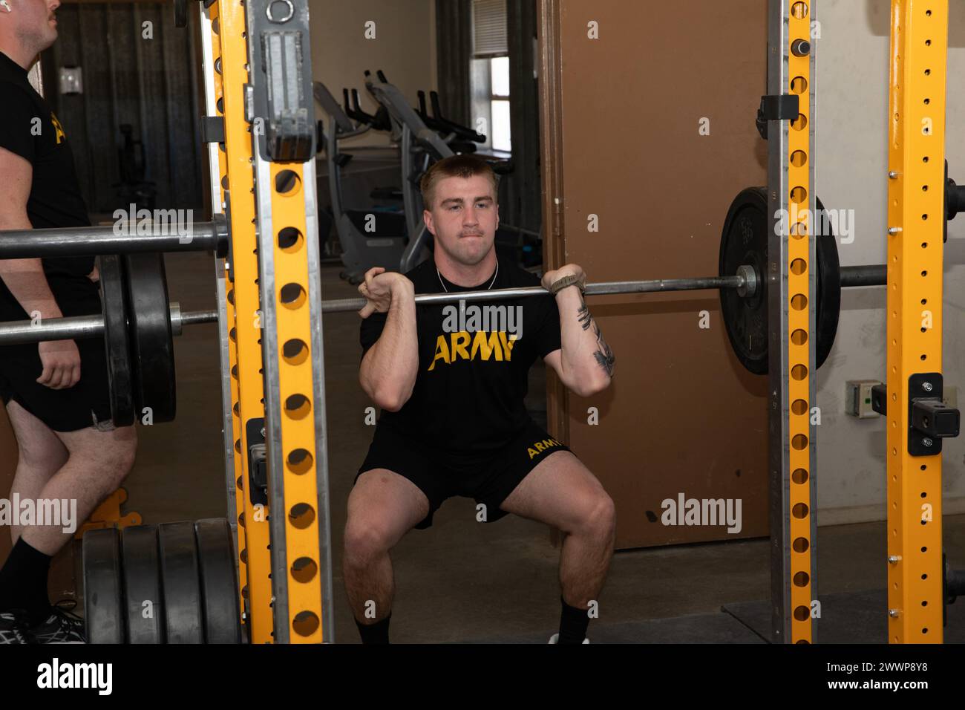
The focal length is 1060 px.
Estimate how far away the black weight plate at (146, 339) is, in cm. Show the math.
Edges: (145, 252), (156, 423)
Actual span ~ 26.8 cm
Span in pixels = sqrt((156 - 145)**2 + (423 - 252)**2) = 171 px
Depth = focal length * actual span / span in pixels = 1060 * 26.8 / 171 = 166.1 cm
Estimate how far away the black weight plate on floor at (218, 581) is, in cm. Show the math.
Edges: (212, 519), (223, 643)
Actual span ~ 20.2 cm
Span in pixels = sqrt((223 - 212)**2 + (643 - 519)**2) = 124 px
Depth = focal length * actual span / span in pixels = 1060 * 20.2 / 124 = 172.7 cm
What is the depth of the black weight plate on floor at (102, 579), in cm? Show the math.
Edges: (99, 529), (104, 644)
Actual span ~ 18.3 cm
Span in pixels = sqrt((104 - 99)**2 + (644 - 529)**2) = 115 px
Depth = focal length * actual span / span in pixels = 1060 * 18.3 / 115 = 168.7 cm
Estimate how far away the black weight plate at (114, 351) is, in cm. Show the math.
Edges: (110, 254), (125, 426)
Actual span ~ 26.8 cm
Span in pixels = sqrt((125 - 110)**2 + (426 - 254)**2) = 173 px
Depth = focal length * actual span / span in pixels = 1060 * 26.8 / 173 = 164.2 cm
